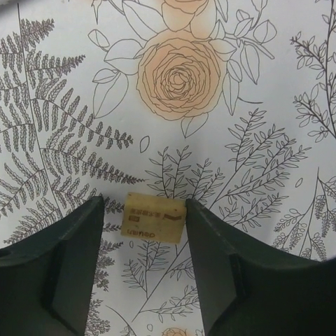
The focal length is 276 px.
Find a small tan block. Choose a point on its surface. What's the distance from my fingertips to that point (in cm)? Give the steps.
Where the fingertips would meet: pixel (143, 204), depth ≈ 14.9 cm
Small tan block: pixel (153, 218), depth ≈ 14.1 cm
Ahead = object depth - fingertip depth = 14.1 - 14.9 = -0.8 cm
Right of the fingertips ≈ 0.5 cm
Down from the fingertips ≈ 0.6 cm
Straight-line distance = √(ahead² + right² + down²) = √((-0.8)² + 0.5² + 0.6²) = 1.1 cm
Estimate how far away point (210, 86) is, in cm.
12.8
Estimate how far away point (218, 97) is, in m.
0.130
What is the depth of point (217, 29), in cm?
11.9
